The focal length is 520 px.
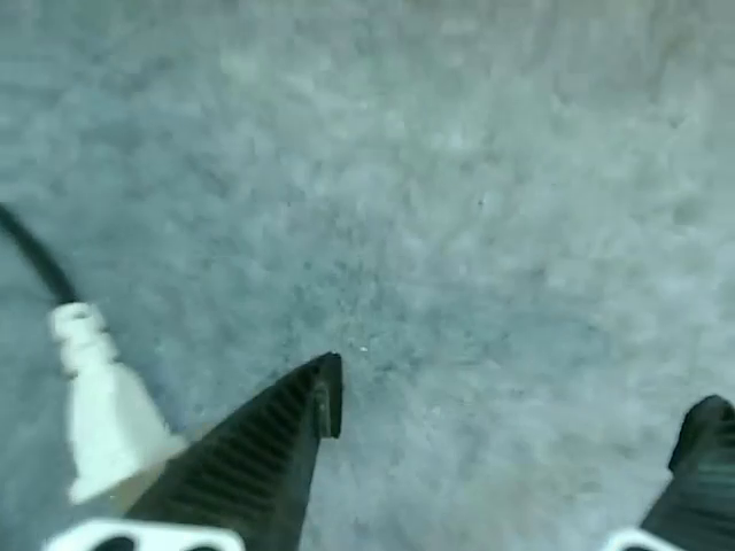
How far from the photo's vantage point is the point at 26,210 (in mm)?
132

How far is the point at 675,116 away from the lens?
15.7cm

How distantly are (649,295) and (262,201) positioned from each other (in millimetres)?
114

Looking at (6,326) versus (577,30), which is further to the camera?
(577,30)

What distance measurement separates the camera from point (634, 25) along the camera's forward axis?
0.513ft

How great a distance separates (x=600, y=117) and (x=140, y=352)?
14.5 centimetres

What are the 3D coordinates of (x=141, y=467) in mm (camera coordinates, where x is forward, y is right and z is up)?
(130, -60, -48)

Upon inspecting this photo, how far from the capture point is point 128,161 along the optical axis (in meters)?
0.137

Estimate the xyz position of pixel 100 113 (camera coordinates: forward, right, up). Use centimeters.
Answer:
(13.7, -7.4, 4.3)

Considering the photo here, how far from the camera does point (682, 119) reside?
157 mm

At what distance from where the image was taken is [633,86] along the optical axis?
0.155 m

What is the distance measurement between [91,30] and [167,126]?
3.3 cm

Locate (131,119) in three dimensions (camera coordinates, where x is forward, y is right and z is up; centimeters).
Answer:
(13.8, -6.6, 4.2)

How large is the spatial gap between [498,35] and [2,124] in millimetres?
136

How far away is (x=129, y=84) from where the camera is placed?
139 millimetres

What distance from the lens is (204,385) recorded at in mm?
136

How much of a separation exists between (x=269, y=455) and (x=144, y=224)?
2.96 inches

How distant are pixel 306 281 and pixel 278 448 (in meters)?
0.054

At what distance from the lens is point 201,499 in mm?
83
